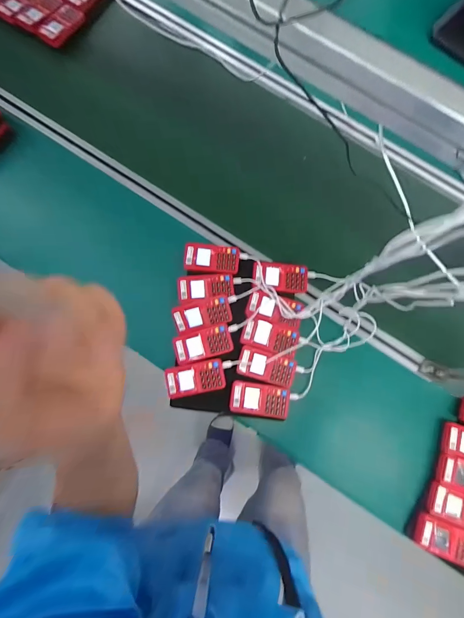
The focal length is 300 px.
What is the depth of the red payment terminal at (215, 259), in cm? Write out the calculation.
Edges: (183, 257), (239, 260)
Real size ≈ 12.7 cm
Apparent size = √((239 − 183)² + (260 − 257)²) = 56 px
Depth = focal length × real size / apparent size = 300 × 12.7 / 56 = 68.0 cm
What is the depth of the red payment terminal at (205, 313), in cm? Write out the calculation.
Edges: (173, 321), (230, 307)
Real size ≈ 12.7 cm
Apparent size = √((230 − 173)² + (321 − 307)²) = 59 px
Depth = focal length × real size / apparent size = 300 × 12.7 / 59 = 64.6 cm
